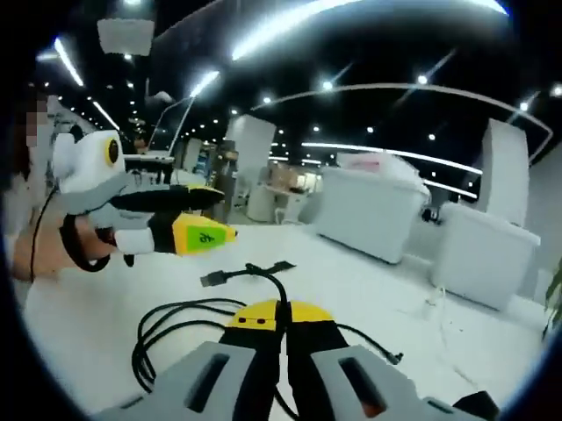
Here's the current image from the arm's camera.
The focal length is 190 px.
what depth is the white tabletop at (369, 289) at
Answer:
0.36 m
What distance separates point (379, 254) from the white tabletop at (369, 289)?
Answer:
0.26 m
If I'm looking through this camera, how far away is point (379, 254)?
Answer:
0.58 m
Guess how far point (282, 243) is from the lens.
Answer:
0.56 m
distance camera point (355, 136)
Answer:
4.64 m
please estimate depth for point (335, 68)
Answer:
2.30 m
What distance is point (353, 126) from the camera at?
Answer:
4.16 m
